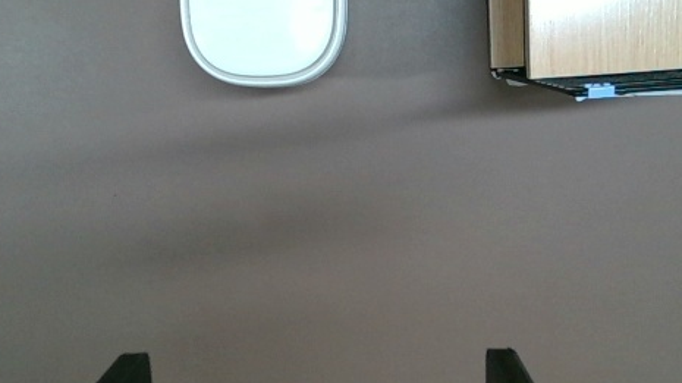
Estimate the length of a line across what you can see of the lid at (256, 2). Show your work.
Real size ≈ 12.9 cm
Endpoints: (181, 2), (345, 2)
Size in pixels = 345 − 181 = 164 px
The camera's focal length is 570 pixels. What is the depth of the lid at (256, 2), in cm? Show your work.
Distance = focal length × real size ÷ size in pixels = 570 × 12.9 ÷ 164 = 44.8 cm
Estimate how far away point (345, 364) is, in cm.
64.8
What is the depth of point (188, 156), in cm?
61.1
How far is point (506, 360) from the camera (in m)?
0.129
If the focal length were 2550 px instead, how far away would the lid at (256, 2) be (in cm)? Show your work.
Distance = focal length × real size ÷ size in pixels = 2550 × 12.9 ÷ 164 = 200.6 cm
